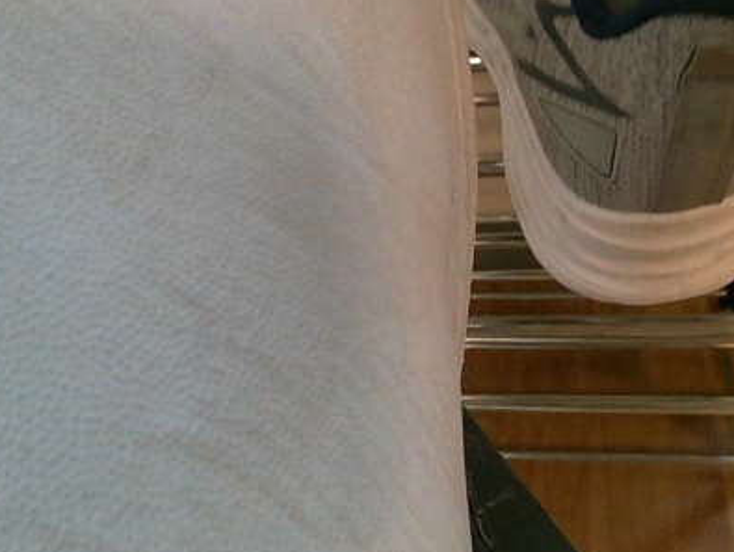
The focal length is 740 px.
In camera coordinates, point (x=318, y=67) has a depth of 0.067 meters.
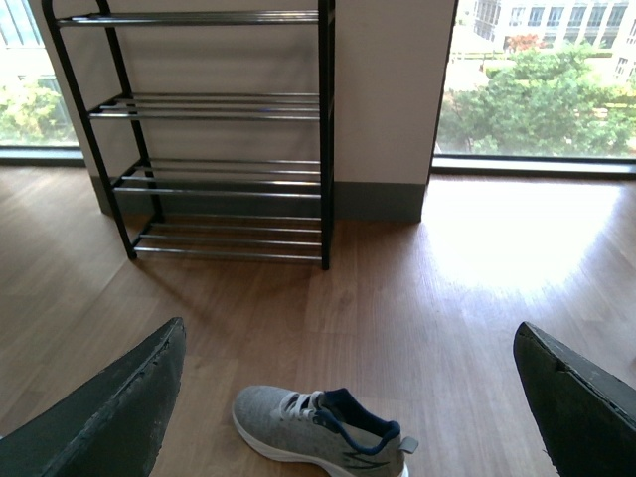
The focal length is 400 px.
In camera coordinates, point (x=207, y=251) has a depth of 0.997 meters.
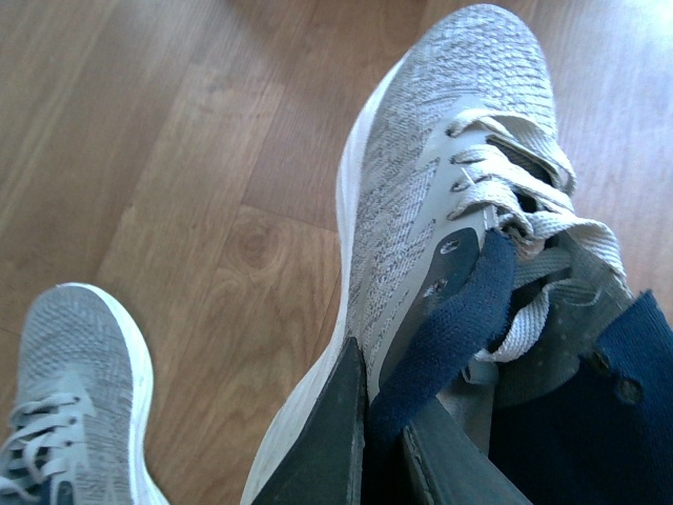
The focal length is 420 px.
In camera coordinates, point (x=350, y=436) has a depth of 0.065 meters.
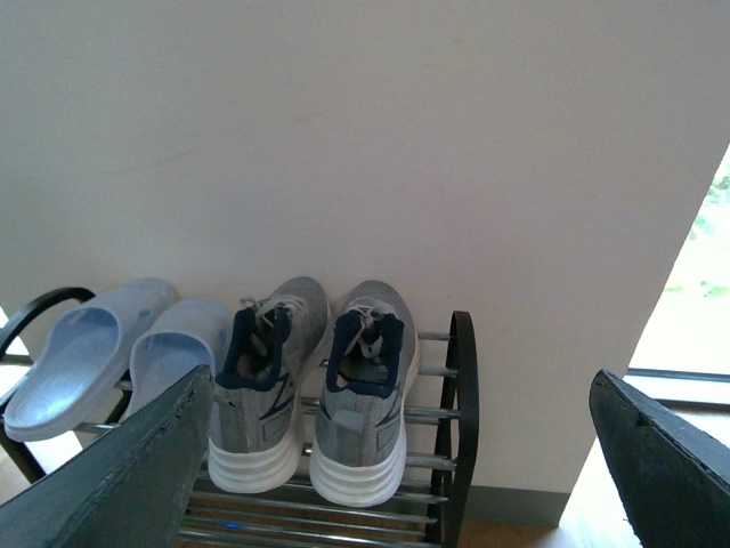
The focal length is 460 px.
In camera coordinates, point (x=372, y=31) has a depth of 0.456 meters.
